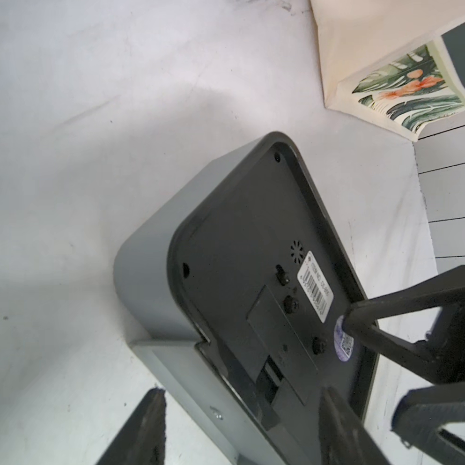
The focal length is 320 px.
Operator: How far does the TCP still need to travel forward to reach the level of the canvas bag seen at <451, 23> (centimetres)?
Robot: ~19.6cm
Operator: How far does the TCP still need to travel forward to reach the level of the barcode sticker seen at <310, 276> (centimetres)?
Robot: ~6.9cm
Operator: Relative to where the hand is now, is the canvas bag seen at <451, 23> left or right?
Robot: right
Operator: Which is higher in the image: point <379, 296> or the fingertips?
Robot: point <379, 296>
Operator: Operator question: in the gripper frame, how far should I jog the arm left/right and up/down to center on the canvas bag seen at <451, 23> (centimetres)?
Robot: right 15.3cm; up 10.5cm
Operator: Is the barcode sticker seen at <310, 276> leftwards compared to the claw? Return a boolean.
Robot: false
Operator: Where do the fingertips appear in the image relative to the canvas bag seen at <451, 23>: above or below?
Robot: below
